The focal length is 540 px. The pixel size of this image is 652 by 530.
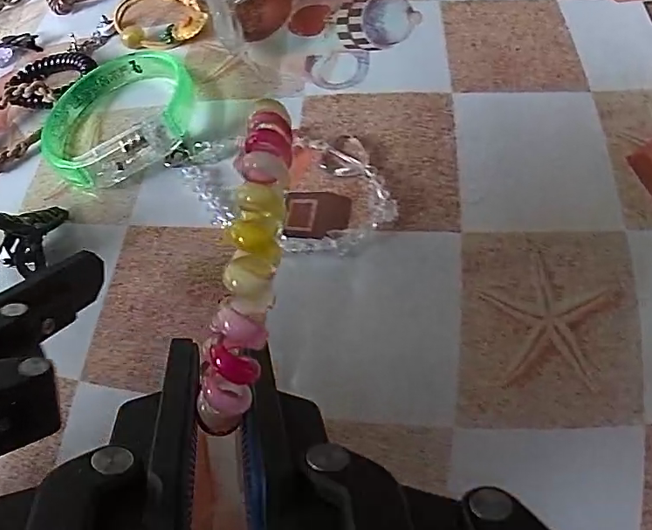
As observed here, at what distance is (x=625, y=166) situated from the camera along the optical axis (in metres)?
0.18

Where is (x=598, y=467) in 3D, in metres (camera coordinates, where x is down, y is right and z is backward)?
(0.060, 0.084, -0.138)

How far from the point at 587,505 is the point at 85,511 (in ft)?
0.45

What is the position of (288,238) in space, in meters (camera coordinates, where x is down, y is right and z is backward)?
(-0.009, -0.013, -0.192)

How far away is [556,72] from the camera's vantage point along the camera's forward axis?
0.21 metres

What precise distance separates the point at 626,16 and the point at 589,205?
0.386 ft

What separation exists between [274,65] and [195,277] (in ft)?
0.36

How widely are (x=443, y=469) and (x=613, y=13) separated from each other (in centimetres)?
22.0

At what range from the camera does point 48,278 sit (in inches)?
5.77

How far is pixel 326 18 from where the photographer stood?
0.819ft

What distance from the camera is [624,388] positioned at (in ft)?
0.48

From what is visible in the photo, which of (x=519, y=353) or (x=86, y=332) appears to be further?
(x=86, y=332)

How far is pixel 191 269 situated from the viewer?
19.3cm

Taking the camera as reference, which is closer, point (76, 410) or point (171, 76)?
point (76, 410)

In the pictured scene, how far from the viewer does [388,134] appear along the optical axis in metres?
0.21

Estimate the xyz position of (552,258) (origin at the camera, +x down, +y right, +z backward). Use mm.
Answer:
(-1, 78, -173)

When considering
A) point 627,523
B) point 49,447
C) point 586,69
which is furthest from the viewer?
point 586,69

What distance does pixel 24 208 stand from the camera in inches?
8.66

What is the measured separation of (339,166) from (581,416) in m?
0.13

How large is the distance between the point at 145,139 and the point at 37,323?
0.333 ft

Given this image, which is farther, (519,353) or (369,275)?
(369,275)

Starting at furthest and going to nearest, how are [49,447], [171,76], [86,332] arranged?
[171,76]
[86,332]
[49,447]

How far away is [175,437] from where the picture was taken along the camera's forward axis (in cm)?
8.2
